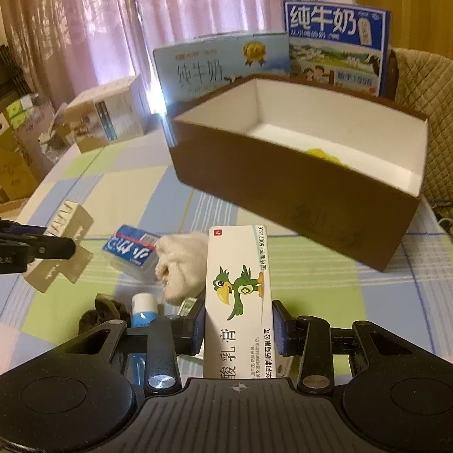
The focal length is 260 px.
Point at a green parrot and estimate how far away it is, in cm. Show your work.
Location: (244, 286)
Endpoints: (218, 296), (262, 278)
Size in pixels = √((262 - 218)² + (296 - 278)²) = 48 px
Actual size ≈ 2.5 cm
Depth = focal length · actual size / size in pixels = 260 · 2.5 / 48 = 13.5 cm
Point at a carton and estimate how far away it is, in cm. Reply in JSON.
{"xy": [109, 113], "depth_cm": 49.5}
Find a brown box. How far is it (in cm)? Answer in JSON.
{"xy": [238, 141], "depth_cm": 27.7}
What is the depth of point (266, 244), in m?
0.152
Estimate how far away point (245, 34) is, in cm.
40.1
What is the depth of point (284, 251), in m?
0.314
